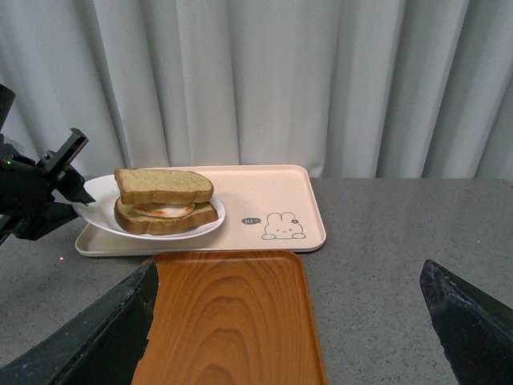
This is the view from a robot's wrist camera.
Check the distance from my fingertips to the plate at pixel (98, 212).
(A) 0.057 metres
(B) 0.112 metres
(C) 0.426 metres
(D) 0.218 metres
(C) 0.426 metres
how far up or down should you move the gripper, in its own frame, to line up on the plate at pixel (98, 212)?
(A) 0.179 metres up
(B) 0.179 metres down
(B) 0.179 metres down
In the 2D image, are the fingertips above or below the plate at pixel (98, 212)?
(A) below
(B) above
(A) below
